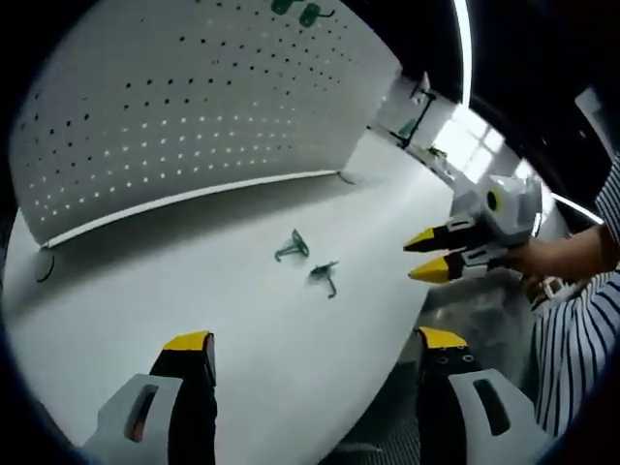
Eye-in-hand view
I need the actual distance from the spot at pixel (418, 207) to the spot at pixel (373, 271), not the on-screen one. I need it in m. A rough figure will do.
0.46
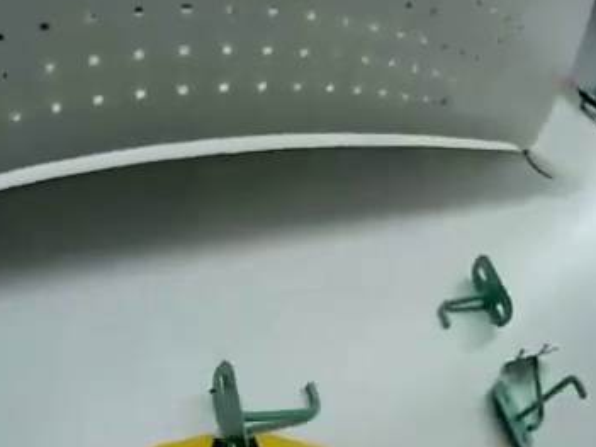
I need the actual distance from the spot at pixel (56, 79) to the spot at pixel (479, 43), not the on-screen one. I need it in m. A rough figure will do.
0.33
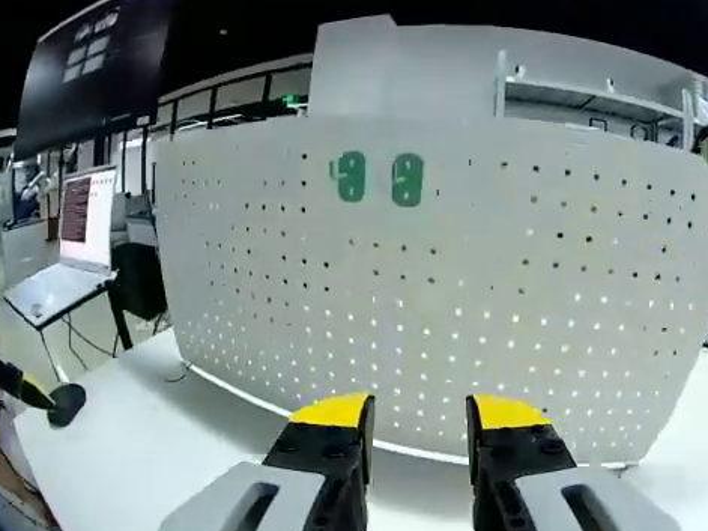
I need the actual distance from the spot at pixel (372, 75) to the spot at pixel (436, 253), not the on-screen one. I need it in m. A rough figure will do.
2.71
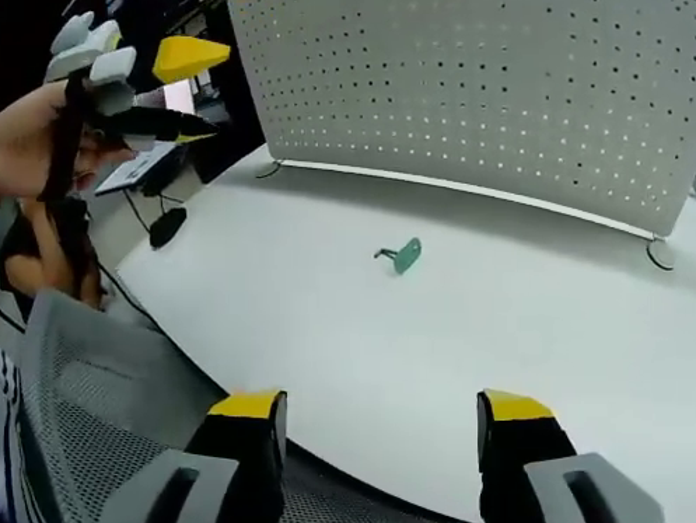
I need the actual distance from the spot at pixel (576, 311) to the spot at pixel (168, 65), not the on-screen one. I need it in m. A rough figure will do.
0.37
